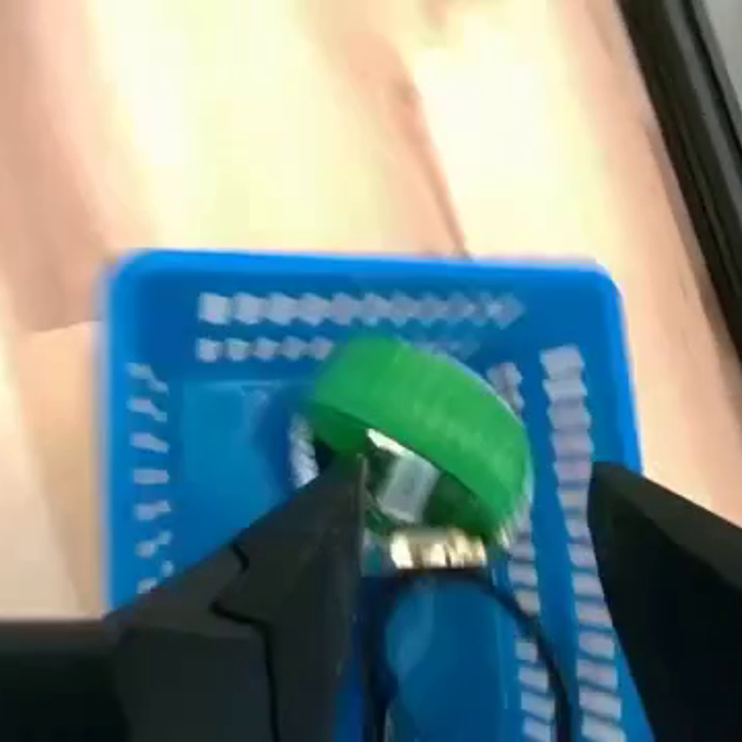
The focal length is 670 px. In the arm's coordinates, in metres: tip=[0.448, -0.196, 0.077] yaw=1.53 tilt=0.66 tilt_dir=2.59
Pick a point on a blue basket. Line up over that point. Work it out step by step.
Blue basket: pixel (229, 322)
Where the gripper would land: (408, 496)
Error right in the image: about -0.037 m
Error up in the image: about 0.038 m
Image right, in the arm's axes = (cos(yaw), sin(yaw)) = (cos(1.53), sin(1.53)) = (0.041, 0.999)
Image up, in the arm's axes = (-sin(yaw), cos(yaw)) = (-0.999, 0.041)
Move = error right * image right + error up * image up = -0.037 * (0.041, 0.999) + 0.038 * (-0.999, 0.041) = (-0.039, -0.035) m
Target = tip + move = (0.448, -0.196) + (-0.039, -0.035) = (0.409, -0.231) m
Distance to move = sqrt((-0.039)^2 + (-0.035)^2) = 0.052 m
Already lined up (within 0.02 m)? 0.052 >= 0.02, so no
